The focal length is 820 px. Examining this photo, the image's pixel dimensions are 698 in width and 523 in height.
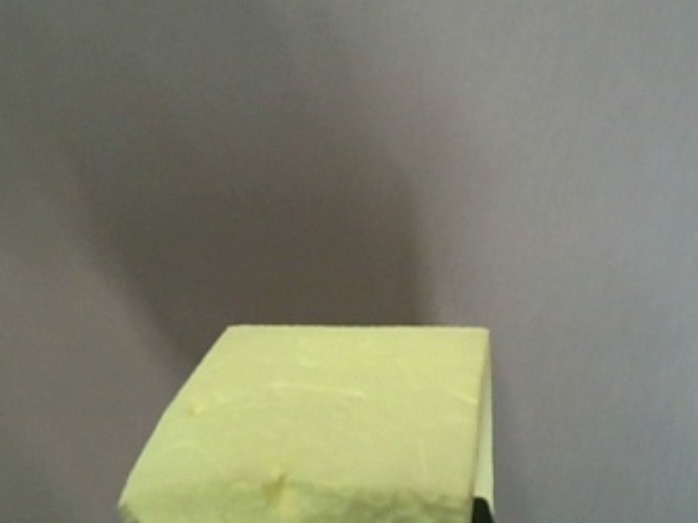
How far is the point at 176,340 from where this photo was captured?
0.24 meters

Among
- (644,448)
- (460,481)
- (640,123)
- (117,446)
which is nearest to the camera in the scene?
(460,481)

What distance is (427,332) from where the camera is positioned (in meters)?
0.18

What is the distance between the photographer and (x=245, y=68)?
209 millimetres

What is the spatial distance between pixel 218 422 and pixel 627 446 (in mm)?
124

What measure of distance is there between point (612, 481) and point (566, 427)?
0.02 meters

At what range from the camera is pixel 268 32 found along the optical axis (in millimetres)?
206

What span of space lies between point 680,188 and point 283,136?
0.10 meters

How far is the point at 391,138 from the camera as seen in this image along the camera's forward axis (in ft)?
0.68

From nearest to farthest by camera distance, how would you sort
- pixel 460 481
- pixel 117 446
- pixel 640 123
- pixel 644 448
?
1. pixel 460 481
2. pixel 640 123
3. pixel 644 448
4. pixel 117 446

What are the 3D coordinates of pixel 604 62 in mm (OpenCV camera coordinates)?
(61, -48, 192)

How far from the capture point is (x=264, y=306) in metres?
0.23

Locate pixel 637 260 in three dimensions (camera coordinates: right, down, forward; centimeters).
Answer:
(7.3, 0.0, 20.4)

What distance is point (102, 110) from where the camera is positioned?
8.66 inches

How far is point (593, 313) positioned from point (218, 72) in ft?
0.38

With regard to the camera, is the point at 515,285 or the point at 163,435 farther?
the point at 515,285

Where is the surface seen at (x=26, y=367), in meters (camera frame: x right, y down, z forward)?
(-0.097, 0.032, 0.248)

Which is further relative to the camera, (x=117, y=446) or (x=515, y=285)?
(x=117, y=446)

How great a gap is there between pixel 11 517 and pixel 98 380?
6.2 centimetres

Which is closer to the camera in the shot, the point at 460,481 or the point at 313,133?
the point at 460,481

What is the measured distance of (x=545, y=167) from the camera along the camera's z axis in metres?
0.20

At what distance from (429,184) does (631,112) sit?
0.05 m

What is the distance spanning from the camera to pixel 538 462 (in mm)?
225
